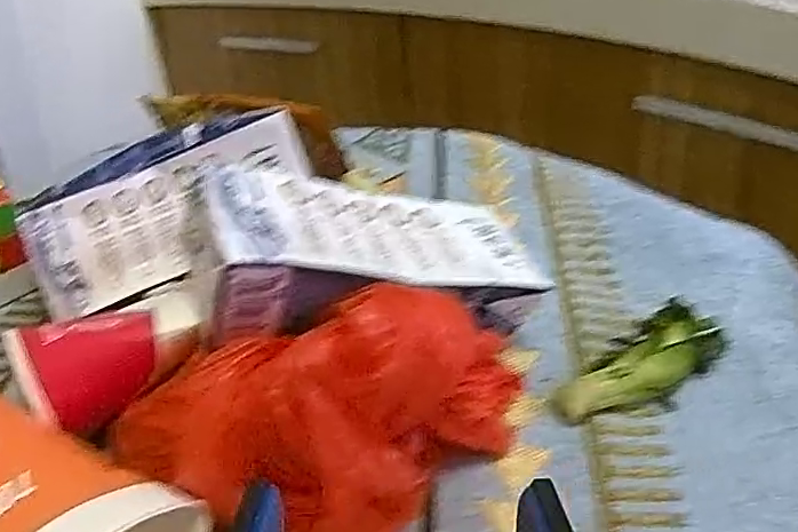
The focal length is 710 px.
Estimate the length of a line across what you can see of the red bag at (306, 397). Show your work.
True size ≈ 7.8 cm
Edge pixels: (245, 335), (419, 512)
Apparent size = √((419 − 245)² + (512 − 335)²) = 248 px
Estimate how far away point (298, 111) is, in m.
0.319
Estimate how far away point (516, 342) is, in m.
0.295
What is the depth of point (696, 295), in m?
0.317
